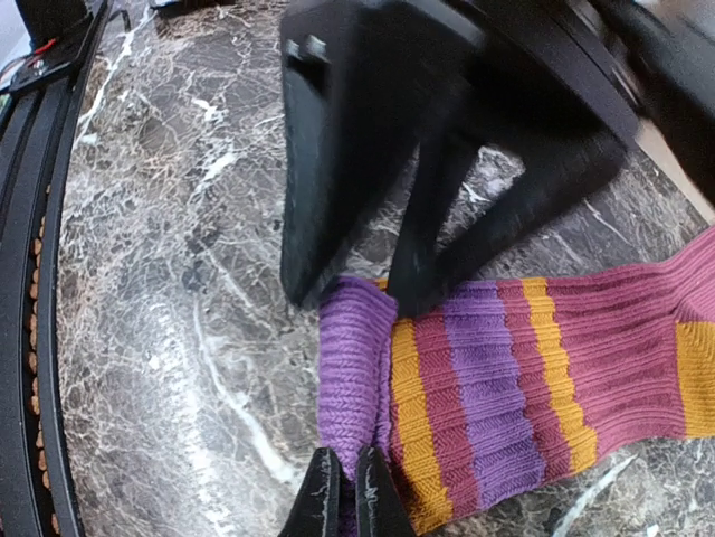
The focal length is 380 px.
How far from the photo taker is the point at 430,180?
11.5 cm

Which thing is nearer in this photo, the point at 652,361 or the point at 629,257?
the point at 652,361

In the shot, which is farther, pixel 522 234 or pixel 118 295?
pixel 118 295

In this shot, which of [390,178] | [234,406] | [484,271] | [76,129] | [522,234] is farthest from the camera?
[76,129]

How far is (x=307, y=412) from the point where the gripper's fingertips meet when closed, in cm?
2.2

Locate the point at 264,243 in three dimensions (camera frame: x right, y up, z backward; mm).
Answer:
(-31, 10, -140)

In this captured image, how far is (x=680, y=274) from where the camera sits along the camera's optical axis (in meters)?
0.127

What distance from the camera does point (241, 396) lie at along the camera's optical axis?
110 millimetres

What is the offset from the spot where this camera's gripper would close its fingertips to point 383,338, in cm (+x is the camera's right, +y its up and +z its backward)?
(1.0, 3.2, -1.4)

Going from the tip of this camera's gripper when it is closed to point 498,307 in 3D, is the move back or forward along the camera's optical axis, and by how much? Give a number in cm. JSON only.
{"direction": "forward", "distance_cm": 2.6}

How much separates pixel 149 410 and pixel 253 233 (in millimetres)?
74

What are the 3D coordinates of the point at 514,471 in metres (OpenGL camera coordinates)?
(0.048, -0.058, -0.092)

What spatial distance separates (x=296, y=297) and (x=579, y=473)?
0.107 m

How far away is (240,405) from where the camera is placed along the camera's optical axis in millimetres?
109

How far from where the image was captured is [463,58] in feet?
0.163

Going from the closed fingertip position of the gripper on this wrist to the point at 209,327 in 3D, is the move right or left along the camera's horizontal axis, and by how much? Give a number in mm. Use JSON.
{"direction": "left", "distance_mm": 46}

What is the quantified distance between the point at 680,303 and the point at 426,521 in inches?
5.42

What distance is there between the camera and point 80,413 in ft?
0.337

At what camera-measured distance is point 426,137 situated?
0.060 meters

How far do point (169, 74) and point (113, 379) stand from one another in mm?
191

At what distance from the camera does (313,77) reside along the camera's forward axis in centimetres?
8.8

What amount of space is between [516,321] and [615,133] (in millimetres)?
69

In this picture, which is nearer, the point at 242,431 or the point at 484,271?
the point at 242,431

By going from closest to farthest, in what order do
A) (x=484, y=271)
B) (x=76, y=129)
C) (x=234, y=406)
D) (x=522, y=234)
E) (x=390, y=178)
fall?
(x=390, y=178) < (x=522, y=234) < (x=234, y=406) < (x=484, y=271) < (x=76, y=129)

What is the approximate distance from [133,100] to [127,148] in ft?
0.162

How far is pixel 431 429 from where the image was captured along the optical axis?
0.097 meters

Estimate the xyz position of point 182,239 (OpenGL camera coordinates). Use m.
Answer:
(-0.064, 0.011, -0.140)
